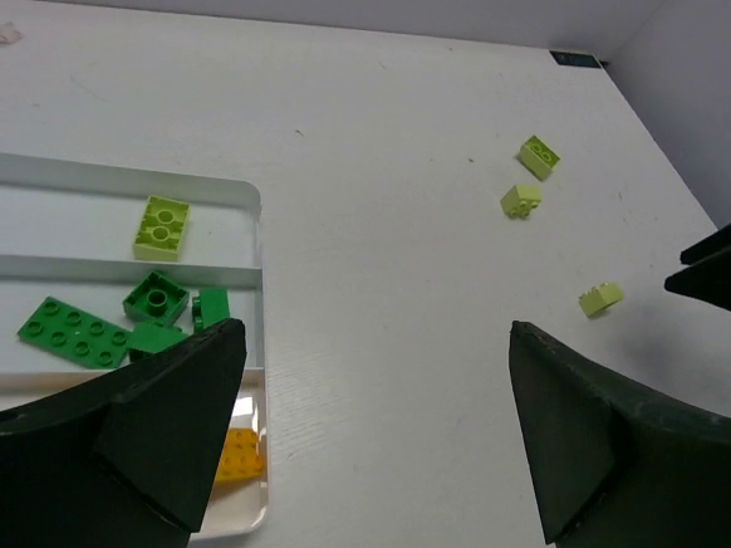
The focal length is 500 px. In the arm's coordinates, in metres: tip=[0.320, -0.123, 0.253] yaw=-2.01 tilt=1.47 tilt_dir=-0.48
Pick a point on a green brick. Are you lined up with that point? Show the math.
Green brick: pixel (59, 328)
Going straight down, the gripper lands at: (256, 470)
Error right in the picture ~ -0.143 m
Error up in the picture ~ 0.080 m
Picture right, in the arm's axes = (cos(yaw), sin(yaw)) = (cos(-2.01), sin(-2.01)) = (-0.425, -0.905)
Picture up, in the arm's axes = (-sin(yaw), cos(yaw)) = (0.905, -0.425)
Move = error right * picture right + error up * picture up = -0.143 * (-0.425, -0.905) + 0.080 * (0.905, -0.425) = (0.133, 0.095) m
Goal = tip + move = (0.320, -0.123) + (0.133, 0.095) = (0.453, -0.028) m
Length of the move = sqrt(0.133**2 + 0.095**2) = 0.163 m
Lined up (within 0.02 m)? 0.163 >= 0.02, so no
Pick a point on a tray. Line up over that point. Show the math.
Tray: pixel (70, 215)
Going straight down, the gripper lands at: (256, 470)
Error right in the picture ~ -0.167 m
Error up in the picture ~ 0.175 m
Picture right, in the arm's axes = (cos(yaw), sin(yaw)) = (cos(-2.01), sin(-2.01)) = (-0.425, -0.905)
Picture up, in the arm's axes = (-sin(yaw), cos(yaw)) = (0.905, -0.425)
Move = error right * picture right + error up * picture up = -0.167 * (-0.425, -0.905) + 0.175 * (0.905, -0.425) = (0.229, 0.077) m
Goal = tip + move = (0.320, -0.123) + (0.229, 0.077) = (0.549, -0.046) m
Length of the move = sqrt(0.229**2 + 0.077**2) = 0.242 m
Lined up before moving (within 0.02 m)? 0.242 >= 0.02, so no
